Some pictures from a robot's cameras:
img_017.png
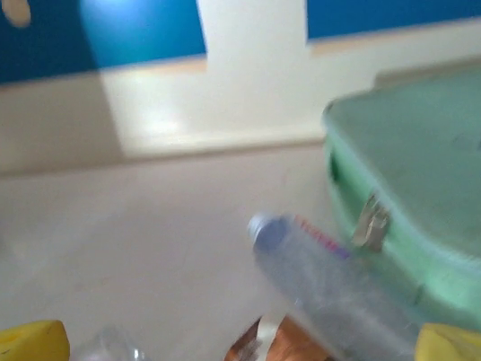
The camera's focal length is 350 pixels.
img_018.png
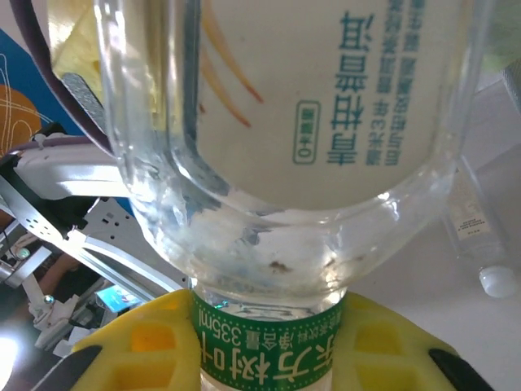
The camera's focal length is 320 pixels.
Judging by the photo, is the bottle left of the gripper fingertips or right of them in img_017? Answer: right
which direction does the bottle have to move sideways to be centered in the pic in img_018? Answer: left
